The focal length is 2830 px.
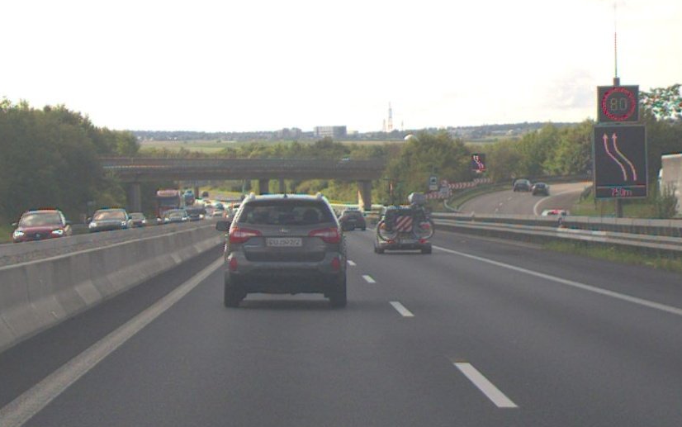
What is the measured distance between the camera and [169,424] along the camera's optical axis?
1939 cm

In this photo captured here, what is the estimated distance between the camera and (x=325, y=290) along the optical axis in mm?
40991

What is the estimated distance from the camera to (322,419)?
1996cm

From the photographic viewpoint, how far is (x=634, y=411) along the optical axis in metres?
21.0

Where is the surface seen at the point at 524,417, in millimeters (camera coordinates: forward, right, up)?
(20397, 1323, -1461)

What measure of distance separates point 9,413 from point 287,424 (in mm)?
2317

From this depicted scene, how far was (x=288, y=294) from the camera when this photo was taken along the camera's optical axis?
41164 mm

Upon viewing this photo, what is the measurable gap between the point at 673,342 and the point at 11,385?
9.48m

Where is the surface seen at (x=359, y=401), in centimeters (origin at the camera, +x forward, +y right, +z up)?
(2195, 14, -145)

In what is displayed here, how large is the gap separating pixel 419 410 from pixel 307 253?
19639mm

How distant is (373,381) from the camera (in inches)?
959

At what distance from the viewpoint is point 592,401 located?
21987mm

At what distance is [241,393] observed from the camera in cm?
2297

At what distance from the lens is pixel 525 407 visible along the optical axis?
840 inches

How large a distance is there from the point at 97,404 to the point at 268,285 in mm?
20053

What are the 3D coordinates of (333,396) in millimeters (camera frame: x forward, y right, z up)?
(22556, -60, -1446)
